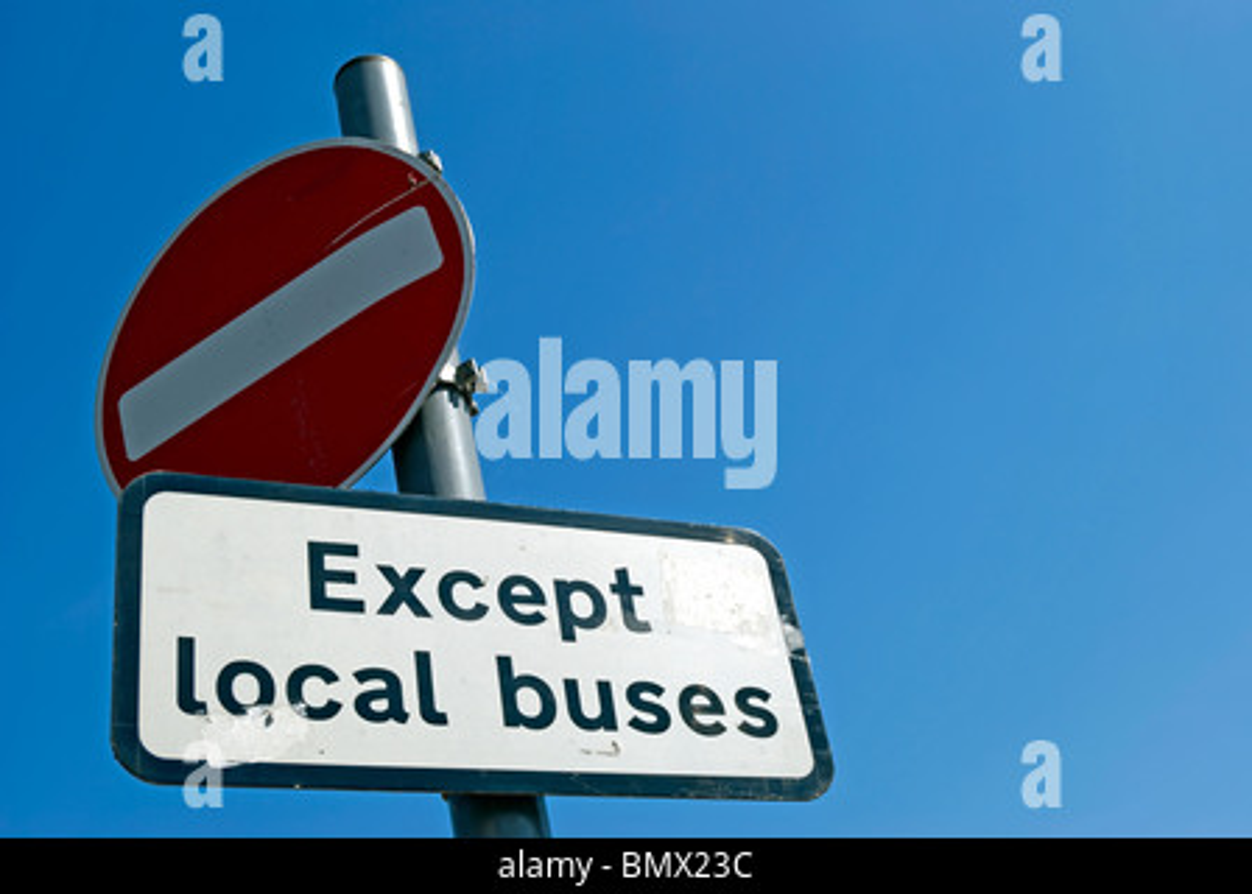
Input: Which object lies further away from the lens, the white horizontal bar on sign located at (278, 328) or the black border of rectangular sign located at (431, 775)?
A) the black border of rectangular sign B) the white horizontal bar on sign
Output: B
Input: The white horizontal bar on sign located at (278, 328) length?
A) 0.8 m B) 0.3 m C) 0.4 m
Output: C
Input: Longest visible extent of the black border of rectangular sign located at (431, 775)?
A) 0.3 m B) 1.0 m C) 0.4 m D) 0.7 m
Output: D
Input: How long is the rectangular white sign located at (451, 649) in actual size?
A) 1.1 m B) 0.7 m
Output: B
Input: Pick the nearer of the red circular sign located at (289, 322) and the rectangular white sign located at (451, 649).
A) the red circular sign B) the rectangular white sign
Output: B
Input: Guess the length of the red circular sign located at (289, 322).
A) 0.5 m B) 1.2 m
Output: A
